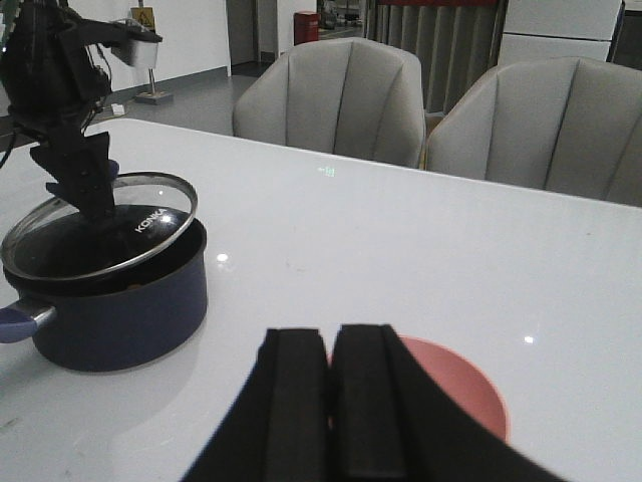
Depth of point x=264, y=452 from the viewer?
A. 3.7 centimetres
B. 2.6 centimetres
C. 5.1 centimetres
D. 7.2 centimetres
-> D.
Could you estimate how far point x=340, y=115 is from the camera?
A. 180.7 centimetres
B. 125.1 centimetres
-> B.
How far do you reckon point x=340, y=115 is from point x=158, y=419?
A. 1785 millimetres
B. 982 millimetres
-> B.
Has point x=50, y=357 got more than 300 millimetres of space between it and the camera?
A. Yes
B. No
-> A.
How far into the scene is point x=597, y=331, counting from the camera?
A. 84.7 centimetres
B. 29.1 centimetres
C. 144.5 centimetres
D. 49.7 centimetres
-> D.
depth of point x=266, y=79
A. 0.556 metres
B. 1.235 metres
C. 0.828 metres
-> B.
